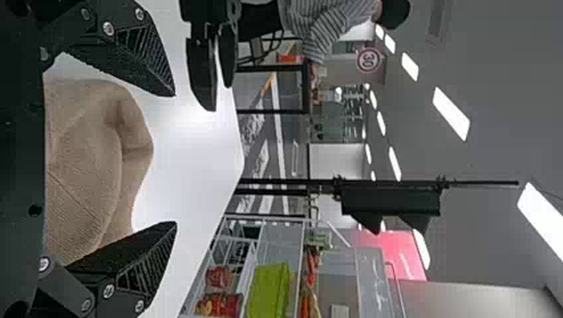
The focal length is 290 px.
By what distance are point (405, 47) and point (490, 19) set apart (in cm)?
347.7

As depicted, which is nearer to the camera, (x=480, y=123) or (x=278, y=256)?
(x=278, y=256)

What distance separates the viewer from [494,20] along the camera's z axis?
300.7cm

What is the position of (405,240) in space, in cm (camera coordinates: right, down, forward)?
(110.7, 76.6, 265.2)

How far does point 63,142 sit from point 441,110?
4.78m

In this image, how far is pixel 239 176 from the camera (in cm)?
88.8

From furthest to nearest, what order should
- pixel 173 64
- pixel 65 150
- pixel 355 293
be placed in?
pixel 355 293, pixel 173 64, pixel 65 150

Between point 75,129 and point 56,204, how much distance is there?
78mm

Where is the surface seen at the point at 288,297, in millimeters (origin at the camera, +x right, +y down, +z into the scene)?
(17, 826, 1694)

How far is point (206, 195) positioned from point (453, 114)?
13.520 feet

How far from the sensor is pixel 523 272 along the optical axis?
246.6 cm

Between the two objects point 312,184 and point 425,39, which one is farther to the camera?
point 425,39

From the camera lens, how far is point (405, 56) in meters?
6.16

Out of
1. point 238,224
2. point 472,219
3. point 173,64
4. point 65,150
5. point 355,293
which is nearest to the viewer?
point 65,150

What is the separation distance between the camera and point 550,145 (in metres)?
2.22

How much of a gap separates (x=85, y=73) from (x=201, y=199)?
1.177 feet

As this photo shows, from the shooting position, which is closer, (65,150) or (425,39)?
(65,150)

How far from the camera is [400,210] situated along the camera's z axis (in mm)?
2141

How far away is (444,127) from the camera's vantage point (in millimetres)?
4247

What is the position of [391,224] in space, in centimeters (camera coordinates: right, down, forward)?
(229.4, 146.1, 627.1)

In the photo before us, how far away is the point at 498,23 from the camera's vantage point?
115.53 inches

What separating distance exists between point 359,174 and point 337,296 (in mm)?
8508

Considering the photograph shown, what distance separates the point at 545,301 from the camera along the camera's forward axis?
6.826ft
